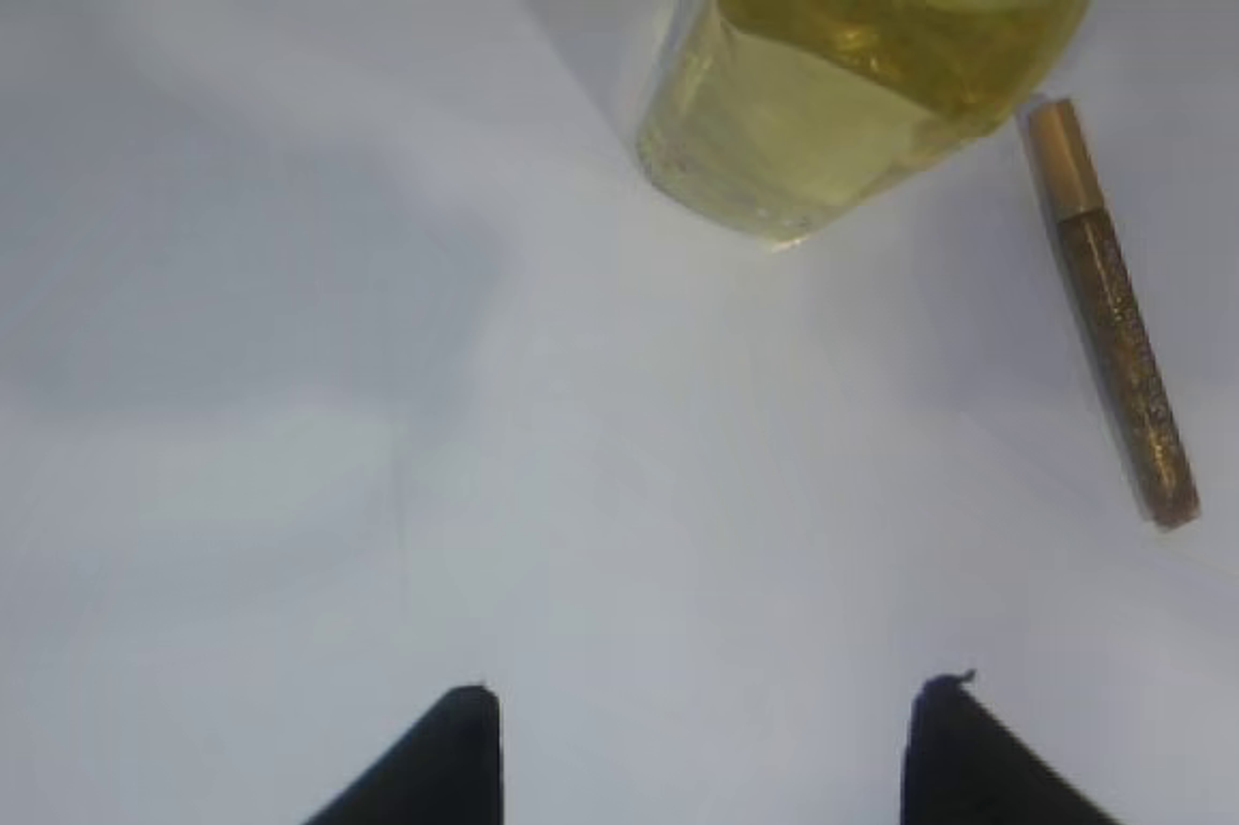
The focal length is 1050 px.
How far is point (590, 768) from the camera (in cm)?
29.4
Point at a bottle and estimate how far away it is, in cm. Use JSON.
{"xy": [794, 108], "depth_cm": 19.0}
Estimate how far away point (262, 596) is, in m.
0.275
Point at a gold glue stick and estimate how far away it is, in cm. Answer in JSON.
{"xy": [1094, 256], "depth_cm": 30.6}
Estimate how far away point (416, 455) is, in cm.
28.0
